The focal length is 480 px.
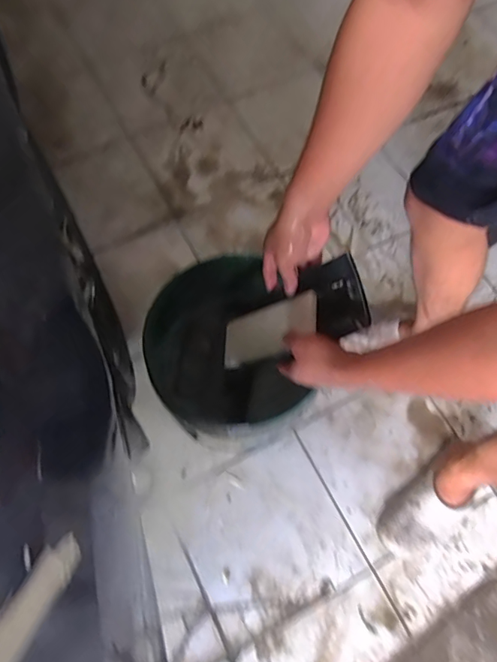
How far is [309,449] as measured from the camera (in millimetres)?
1009

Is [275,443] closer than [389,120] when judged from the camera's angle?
No

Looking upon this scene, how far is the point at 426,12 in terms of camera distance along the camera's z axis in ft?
1.25

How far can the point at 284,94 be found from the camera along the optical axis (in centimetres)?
141.3

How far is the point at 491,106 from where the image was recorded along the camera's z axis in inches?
22.00

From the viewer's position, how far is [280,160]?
4.280 ft

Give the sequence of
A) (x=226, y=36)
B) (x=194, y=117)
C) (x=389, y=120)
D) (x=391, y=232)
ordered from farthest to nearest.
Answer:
(x=226, y=36)
(x=194, y=117)
(x=391, y=232)
(x=389, y=120)

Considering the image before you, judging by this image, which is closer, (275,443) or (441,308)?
(441,308)

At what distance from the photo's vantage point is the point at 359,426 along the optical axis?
1026 millimetres

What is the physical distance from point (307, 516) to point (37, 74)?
4.867ft

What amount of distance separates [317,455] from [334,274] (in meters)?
0.51

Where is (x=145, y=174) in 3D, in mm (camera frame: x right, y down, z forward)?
(-273, -414, 1268)

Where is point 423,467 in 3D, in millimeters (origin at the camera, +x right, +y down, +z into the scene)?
(357, 280, 981)

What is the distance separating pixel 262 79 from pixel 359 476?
1181mm

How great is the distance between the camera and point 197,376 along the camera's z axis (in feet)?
2.74

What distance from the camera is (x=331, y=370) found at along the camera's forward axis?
1.748 feet

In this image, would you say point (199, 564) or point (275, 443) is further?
point (275, 443)

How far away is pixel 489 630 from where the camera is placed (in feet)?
2.87

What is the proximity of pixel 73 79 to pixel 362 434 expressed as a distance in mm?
1418

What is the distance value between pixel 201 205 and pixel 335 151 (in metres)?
0.78

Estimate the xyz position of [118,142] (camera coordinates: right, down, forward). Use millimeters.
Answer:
(-370, -538, 1371)

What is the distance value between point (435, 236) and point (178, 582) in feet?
2.49

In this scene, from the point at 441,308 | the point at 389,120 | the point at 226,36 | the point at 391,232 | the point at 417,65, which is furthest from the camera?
the point at 226,36
